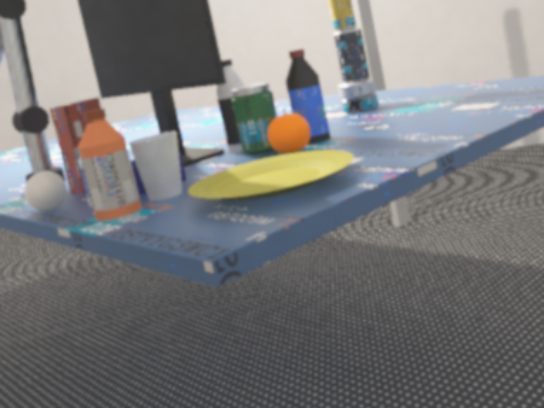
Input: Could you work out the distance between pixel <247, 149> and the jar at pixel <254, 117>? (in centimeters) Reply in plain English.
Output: approx 7 cm
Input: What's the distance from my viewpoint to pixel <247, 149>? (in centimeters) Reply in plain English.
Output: Maybe 126 cm.
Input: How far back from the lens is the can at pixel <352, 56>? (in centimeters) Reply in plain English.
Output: 149 cm from the camera.
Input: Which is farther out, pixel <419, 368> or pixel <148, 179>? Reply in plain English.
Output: The more distant is pixel <419, 368>.
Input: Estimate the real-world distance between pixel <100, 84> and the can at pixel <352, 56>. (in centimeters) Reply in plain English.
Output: My estimate is 60 cm.
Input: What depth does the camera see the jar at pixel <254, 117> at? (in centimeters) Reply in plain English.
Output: Estimated at 123 cm.
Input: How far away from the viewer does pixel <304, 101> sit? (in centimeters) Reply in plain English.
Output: 121 cm from the camera.
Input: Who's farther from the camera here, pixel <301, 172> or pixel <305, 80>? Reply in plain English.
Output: Pixel <305, 80> is deeper.
